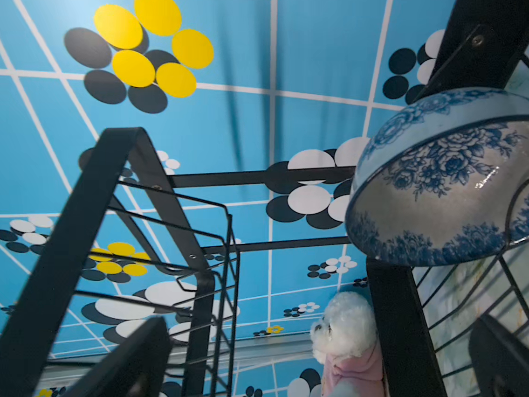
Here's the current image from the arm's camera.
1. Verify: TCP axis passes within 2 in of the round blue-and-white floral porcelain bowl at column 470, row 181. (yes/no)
no
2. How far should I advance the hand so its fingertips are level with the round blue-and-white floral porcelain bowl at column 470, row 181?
10 cm
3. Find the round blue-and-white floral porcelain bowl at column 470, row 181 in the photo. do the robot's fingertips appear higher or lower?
lower
